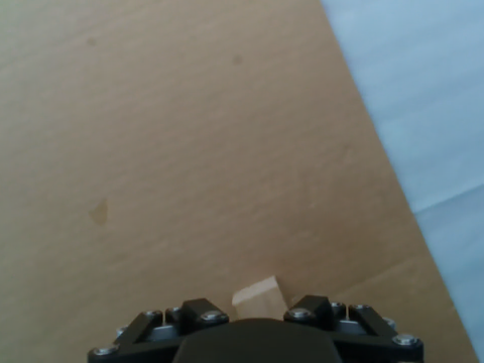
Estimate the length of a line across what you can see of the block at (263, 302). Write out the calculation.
Actual span ~ 2.9 cm
Opposite edges: (236, 313), (282, 295)
Apparent span = sqrt((282 - 236)**2 + (313 - 295)**2) = 49 px
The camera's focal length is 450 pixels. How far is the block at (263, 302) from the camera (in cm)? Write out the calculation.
Distance = focal length * actual span / apparent span = 450 * 2.9 / 49 = 26.6 cm
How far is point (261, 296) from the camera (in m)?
0.269
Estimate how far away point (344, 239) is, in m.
0.297
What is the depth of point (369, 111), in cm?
30.6
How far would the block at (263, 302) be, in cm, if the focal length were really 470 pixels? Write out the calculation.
Distance = focal length * actual span / apparent span = 470 * 2.9 / 49 = 27.8 cm
